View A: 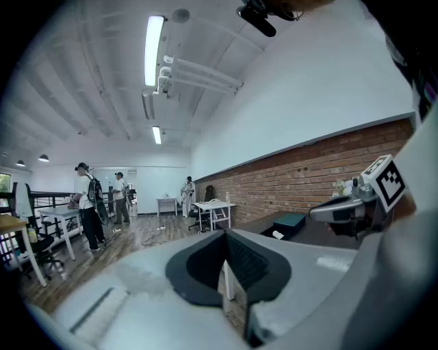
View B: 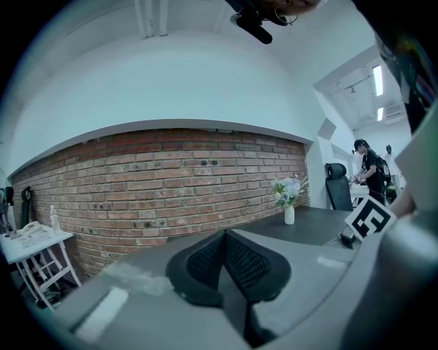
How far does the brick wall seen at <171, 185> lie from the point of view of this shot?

approx. 0.57 m

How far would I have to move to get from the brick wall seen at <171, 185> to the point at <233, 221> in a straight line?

approx. 0.46 m

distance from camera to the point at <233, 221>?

approx. 0.66 m

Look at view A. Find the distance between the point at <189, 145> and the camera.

approx. 4.47 m

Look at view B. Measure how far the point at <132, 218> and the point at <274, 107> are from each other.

approx. 1.28 m

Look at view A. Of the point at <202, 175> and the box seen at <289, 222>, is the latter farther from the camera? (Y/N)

N

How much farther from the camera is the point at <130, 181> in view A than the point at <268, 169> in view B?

2.67 m

